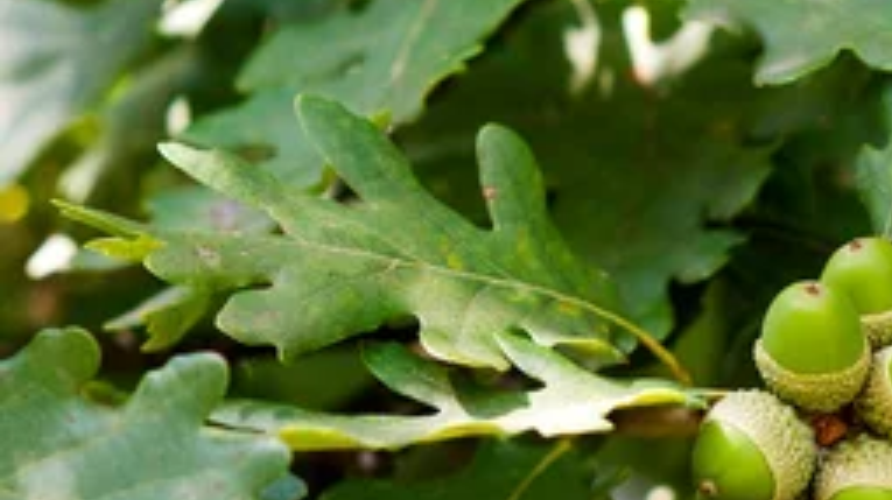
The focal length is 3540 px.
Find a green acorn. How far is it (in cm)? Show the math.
Position in the image: (813, 347)
Opposite edges: (802, 284), (823, 407)
Apparent size = √((823 − 802)² + (407 − 284)²) = 125 px
Physical size ≈ 1.7 cm
Distance from the camera = focal length × physical size / apparent size = 3540 × 1.7 / 125 = 48.1 cm
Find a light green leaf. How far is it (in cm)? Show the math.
Position in the image: (390, 253)
Opposite edges: (89, 218), (606, 281)
Apparent size = √((606 − 89)² + (281 − 218)²) = 521 px
Physical size ≈ 7.4 cm
Distance from the camera = focal length × physical size / apparent size = 3540 × 7.4 / 521 = 50.3 cm
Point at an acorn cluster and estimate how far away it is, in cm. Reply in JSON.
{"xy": [879, 400], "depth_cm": 49.6}
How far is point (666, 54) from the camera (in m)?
0.614
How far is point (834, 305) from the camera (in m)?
0.489
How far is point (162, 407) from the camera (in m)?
0.474
